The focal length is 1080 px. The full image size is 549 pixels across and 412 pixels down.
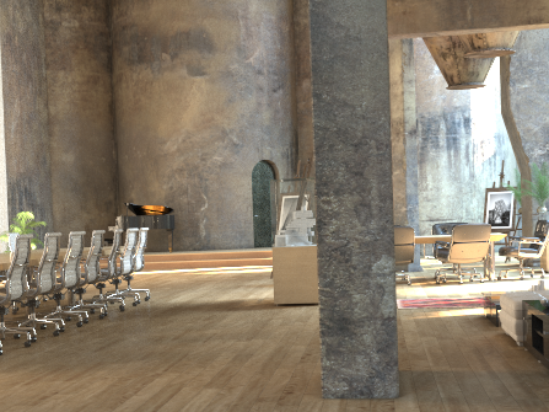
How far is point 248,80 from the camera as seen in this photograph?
28.1 metres

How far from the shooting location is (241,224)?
27.9 m

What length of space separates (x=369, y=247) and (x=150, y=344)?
364 centimetres

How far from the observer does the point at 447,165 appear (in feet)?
89.6

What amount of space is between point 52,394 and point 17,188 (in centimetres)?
1949

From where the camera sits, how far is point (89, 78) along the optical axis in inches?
1145

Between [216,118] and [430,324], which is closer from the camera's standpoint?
[430,324]

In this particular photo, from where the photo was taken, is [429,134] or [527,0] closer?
[527,0]

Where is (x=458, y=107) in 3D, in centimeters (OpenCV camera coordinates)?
(450, -239, 2739)

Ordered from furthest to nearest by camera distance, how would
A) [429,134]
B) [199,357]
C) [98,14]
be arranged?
[98,14] → [429,134] → [199,357]

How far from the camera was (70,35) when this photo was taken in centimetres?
2876

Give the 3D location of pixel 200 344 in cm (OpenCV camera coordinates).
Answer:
(-64, 121, 932)

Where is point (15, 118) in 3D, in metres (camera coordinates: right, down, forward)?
(-6.24, -2.11, 25.72)

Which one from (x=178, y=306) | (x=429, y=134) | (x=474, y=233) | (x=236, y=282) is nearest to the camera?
(x=178, y=306)

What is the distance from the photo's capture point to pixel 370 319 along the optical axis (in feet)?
20.8

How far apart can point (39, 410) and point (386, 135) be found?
8.43ft

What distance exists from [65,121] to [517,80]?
512 inches

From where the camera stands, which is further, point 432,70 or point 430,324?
point 432,70

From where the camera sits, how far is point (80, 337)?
1025 cm

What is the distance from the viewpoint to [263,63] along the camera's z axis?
28.4 meters

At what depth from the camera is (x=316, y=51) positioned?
251 inches

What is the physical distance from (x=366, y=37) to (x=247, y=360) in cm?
289

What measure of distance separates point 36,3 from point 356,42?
22885 mm
